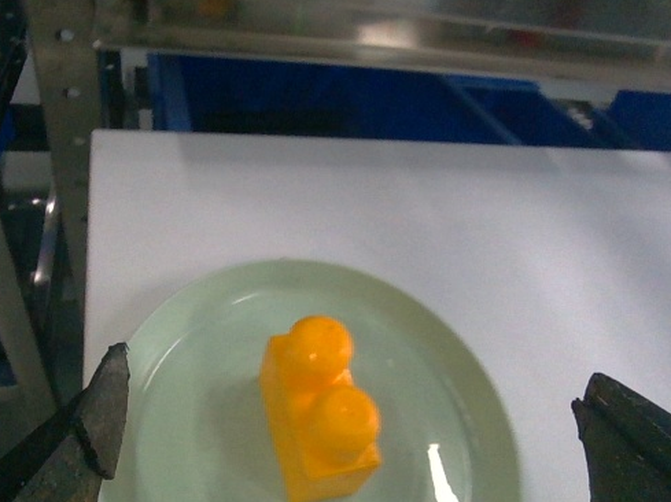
the green plate at <192, 487> left/right of gripper	Left.
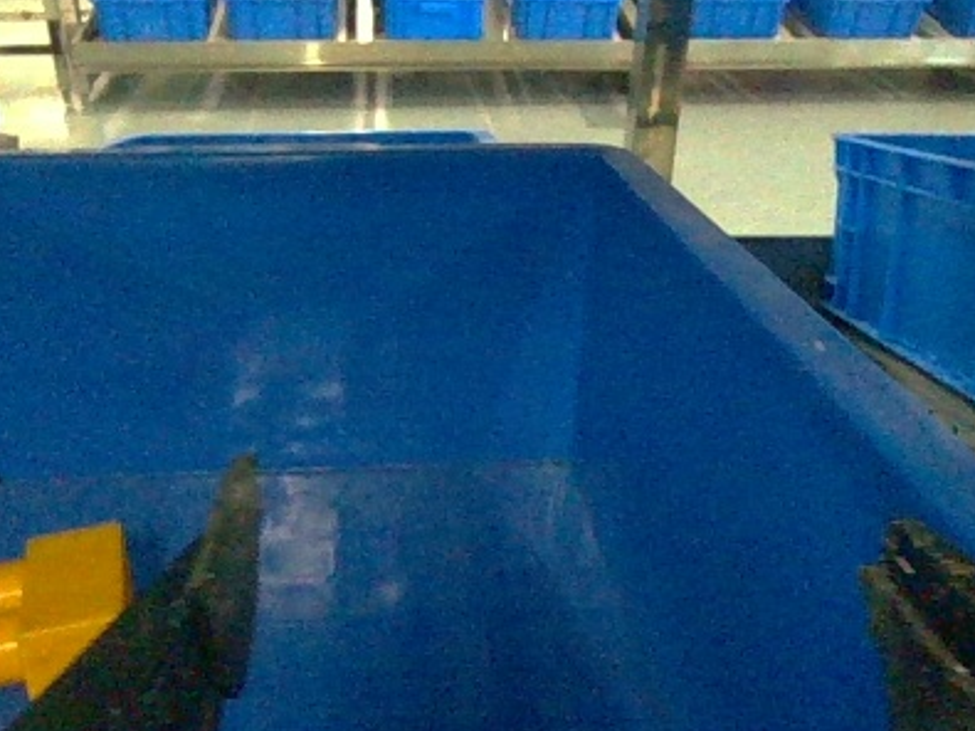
the yellow block at <45, 603> left/right of gripper	Left.
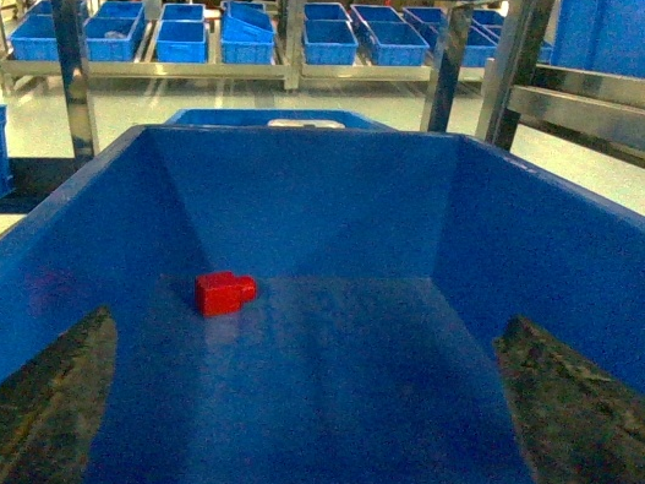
the red block at <225, 292> left/right of gripper	Left.
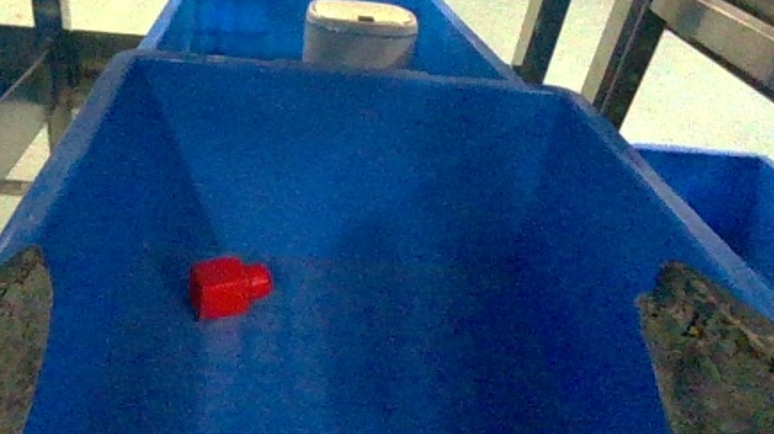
the red block at <228, 287> left/right of gripper	Left.
